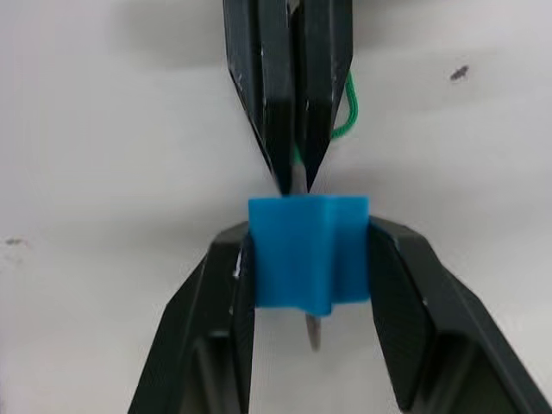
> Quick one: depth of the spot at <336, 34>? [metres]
0.085 m
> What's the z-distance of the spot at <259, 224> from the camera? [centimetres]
8.6 cm
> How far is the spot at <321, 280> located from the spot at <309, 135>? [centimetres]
3.8 cm
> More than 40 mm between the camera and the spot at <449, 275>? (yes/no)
yes
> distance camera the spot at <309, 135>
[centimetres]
9.0 cm
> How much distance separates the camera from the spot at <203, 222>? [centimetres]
10.6 cm
